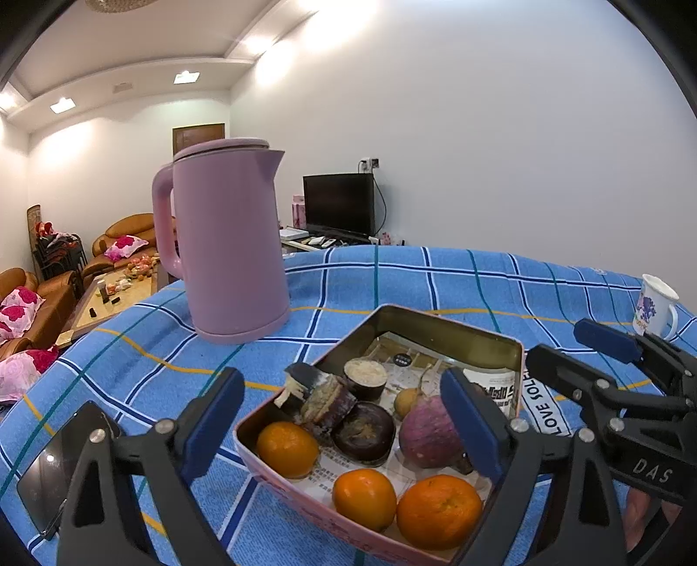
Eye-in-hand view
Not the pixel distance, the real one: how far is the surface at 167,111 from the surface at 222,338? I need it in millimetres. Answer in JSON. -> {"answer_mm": 4514}
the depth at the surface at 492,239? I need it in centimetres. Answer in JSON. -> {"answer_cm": 129}
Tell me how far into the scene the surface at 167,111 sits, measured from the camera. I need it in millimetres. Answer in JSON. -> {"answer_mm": 2664}
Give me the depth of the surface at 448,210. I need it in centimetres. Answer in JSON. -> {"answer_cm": 144}
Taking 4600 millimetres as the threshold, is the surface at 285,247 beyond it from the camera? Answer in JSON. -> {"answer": false}
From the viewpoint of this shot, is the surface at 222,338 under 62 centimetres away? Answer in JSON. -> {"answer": true}
